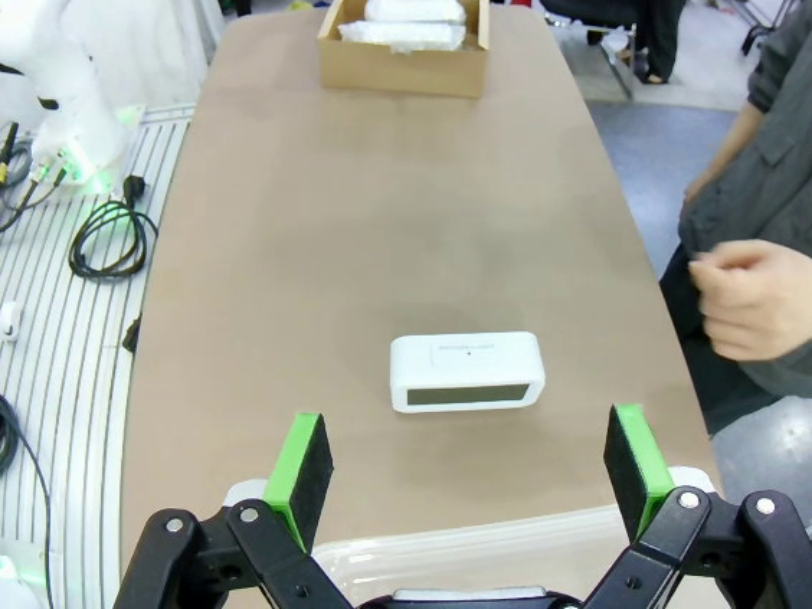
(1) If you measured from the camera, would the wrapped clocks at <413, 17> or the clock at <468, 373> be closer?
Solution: the clock
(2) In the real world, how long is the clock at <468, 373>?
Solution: 0.131 meters
